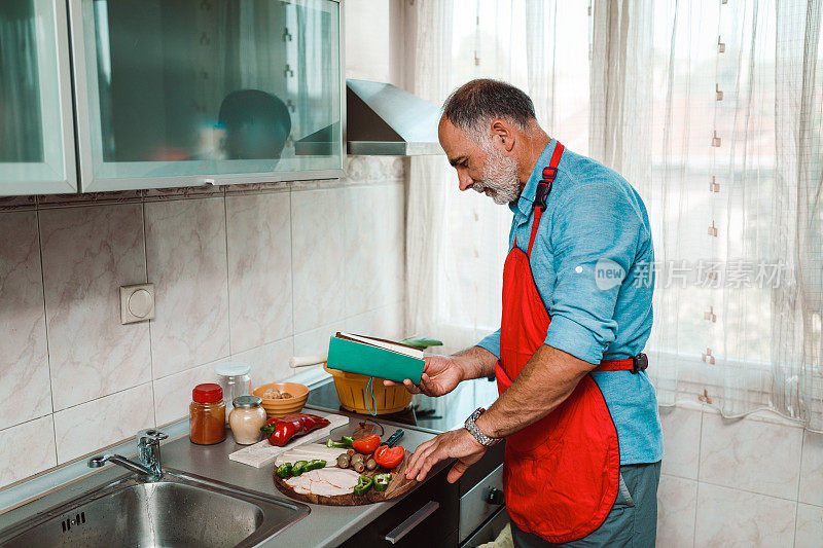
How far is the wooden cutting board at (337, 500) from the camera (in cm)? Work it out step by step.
Edges: (277, 488), (405, 475)
True span ~ 27.1 cm
Span in pixels = sqrt((405 - 277)**2 + (488 - 475)**2) = 129 px
Focal length ~ 730 px
Distance from the camera = focal length * true span / span in pixels = 730 * 27.1 / 129 = 153.4 cm
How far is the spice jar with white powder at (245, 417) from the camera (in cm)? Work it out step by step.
Edges: (247, 395), (247, 445)
True span ~ 12.3 cm
Span in pixels = 445 - 395 = 50 px
Distance from the camera = focal length * true span / span in pixels = 730 * 12.3 / 50 = 179.6 cm
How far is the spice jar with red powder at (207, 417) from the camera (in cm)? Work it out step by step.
Edges: (207, 383), (207, 445)
True span ~ 15.2 cm
Span in pixels = 445 - 383 = 62 px
Distance from the camera = focal length * true span / span in pixels = 730 * 15.2 / 62 = 179.0 cm
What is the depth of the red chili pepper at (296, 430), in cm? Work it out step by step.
Edges: (270, 444), (326, 418)
True span ~ 15.5 cm
Span in pixels = sqrt((326 - 270)**2 + (444 - 418)**2) = 62 px
Distance from the camera = focal length * true span / span in pixels = 730 * 15.5 / 62 = 182.5 cm
